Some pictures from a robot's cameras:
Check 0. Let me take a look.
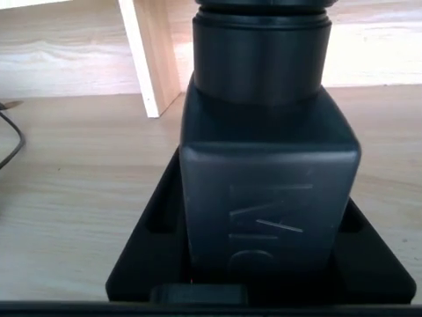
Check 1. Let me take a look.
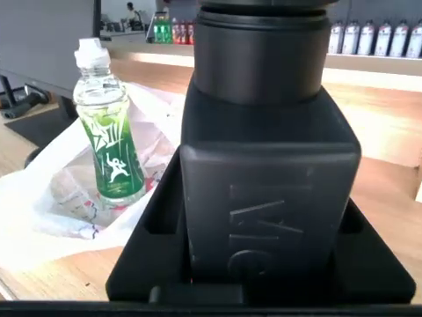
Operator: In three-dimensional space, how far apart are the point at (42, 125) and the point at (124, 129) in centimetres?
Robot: around 46.1 cm
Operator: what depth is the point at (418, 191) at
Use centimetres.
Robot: around 40.5 cm
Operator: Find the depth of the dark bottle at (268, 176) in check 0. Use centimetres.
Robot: around 5.8 cm
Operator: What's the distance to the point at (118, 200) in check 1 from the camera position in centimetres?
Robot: around 42.6 cm
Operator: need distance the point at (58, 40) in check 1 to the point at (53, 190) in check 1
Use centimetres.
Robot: around 31.6 cm
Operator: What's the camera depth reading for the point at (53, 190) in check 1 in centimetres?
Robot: around 45.6 cm
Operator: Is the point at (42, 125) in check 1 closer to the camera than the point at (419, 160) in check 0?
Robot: no
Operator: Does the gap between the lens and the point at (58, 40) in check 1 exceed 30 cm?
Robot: yes
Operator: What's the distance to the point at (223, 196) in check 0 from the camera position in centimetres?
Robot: around 6.1 cm
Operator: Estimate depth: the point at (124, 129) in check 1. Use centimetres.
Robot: around 39.2 cm
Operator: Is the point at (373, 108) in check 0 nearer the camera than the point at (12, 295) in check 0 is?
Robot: no
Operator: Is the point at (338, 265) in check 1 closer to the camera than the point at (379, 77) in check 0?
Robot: yes
